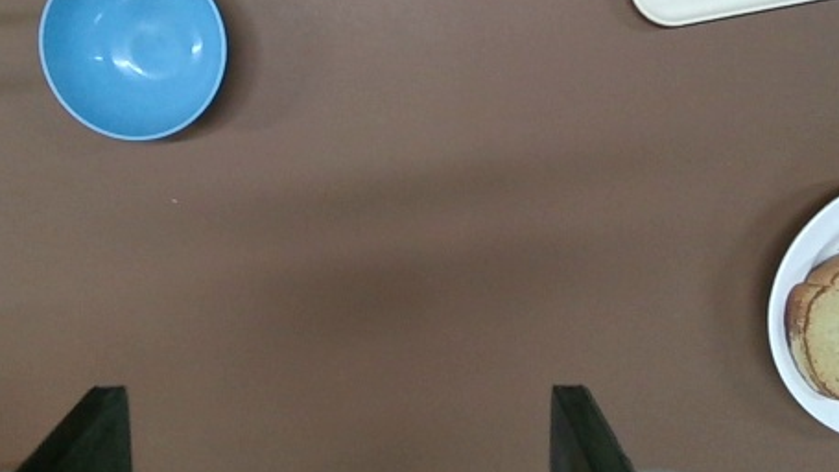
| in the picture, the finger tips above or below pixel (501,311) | below |
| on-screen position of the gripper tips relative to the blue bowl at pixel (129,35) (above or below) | below |
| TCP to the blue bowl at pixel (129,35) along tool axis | 390 mm |
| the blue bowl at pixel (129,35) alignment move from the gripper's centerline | left: 187 mm and up: 101 mm |
